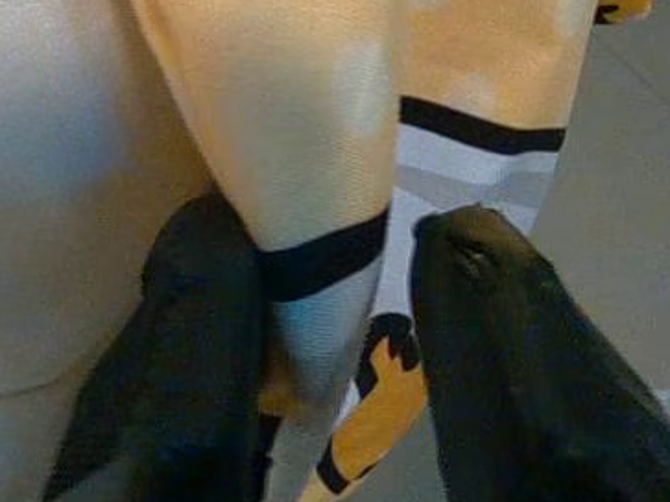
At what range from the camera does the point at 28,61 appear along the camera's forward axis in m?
0.08

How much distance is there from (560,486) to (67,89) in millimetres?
63

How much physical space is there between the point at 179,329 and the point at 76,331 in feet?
0.11

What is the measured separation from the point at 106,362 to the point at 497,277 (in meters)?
0.04

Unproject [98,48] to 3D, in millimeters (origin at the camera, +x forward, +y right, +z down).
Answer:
(80, -26, -22)

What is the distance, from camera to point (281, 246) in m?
0.08

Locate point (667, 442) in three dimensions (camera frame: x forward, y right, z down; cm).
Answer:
(6.7, 2.8, 1.6)

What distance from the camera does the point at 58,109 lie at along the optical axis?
8.2 centimetres

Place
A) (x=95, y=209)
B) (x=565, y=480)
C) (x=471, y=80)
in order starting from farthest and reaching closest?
(x=471, y=80), (x=95, y=209), (x=565, y=480)

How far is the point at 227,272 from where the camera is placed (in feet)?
0.25

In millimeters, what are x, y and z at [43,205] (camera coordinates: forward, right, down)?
(87, -34, -5)

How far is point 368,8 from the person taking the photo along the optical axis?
7.2cm

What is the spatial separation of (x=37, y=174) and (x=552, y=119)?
0.09 m

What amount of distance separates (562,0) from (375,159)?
0.05 meters

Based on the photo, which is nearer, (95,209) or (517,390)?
(517,390)

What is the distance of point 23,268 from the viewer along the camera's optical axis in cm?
8.9

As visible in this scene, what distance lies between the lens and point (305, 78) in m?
0.07

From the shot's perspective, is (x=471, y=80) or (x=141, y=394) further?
(x=471, y=80)

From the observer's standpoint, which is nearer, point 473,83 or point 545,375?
point 545,375

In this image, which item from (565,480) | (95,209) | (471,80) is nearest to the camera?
(565,480)

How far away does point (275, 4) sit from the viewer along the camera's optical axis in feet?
0.22

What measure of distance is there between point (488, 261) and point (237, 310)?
27mm

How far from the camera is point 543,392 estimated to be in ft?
0.22
